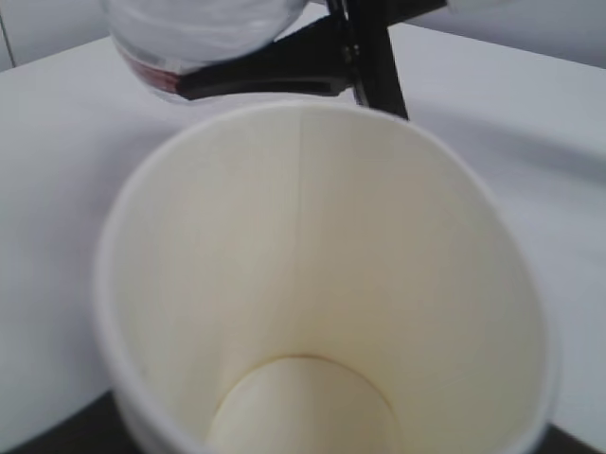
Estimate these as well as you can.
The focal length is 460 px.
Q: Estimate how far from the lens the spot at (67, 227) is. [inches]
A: 9.6 inches
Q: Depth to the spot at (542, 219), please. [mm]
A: 289 millimetres
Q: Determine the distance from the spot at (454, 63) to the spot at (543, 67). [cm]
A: 10.9 centimetres
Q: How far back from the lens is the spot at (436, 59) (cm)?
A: 52.1 centimetres
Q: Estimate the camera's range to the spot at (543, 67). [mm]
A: 533 millimetres
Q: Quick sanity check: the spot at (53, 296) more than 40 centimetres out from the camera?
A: no
